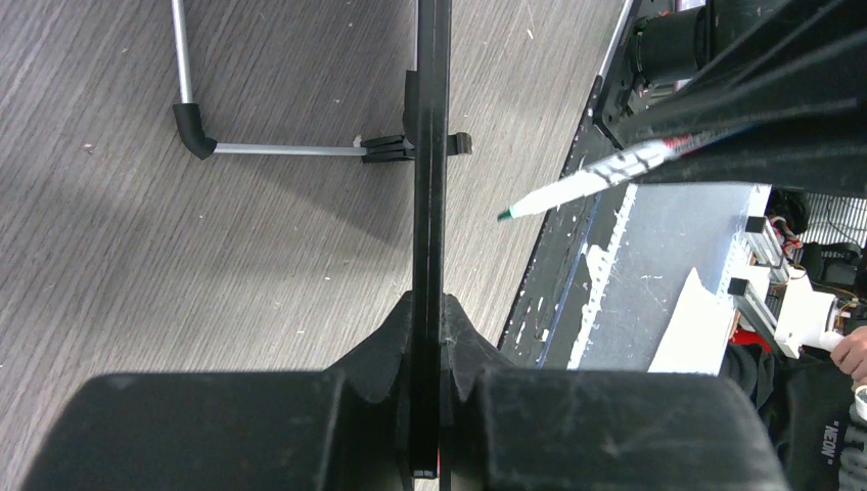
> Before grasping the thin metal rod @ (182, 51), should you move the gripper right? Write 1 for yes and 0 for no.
0
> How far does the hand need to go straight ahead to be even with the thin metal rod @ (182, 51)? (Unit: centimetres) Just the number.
11.7
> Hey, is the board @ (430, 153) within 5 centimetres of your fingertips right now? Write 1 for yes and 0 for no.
0
